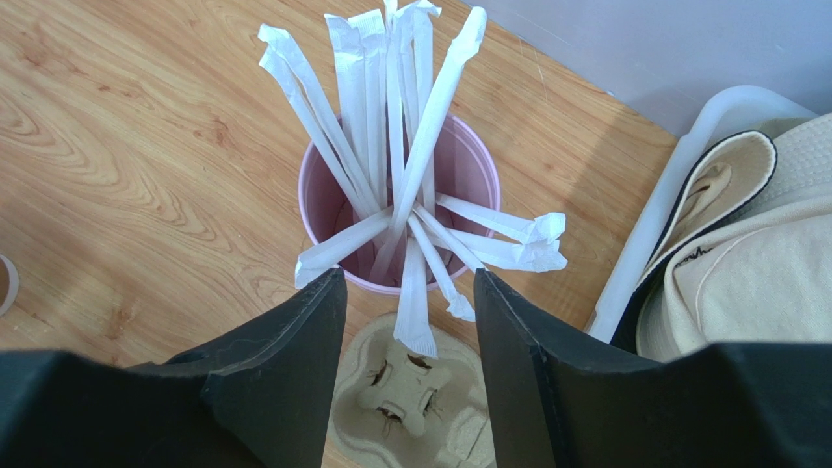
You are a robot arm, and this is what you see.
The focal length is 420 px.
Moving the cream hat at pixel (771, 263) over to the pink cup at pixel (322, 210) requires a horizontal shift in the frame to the left.
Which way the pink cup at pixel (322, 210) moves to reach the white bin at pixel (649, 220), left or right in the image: right.
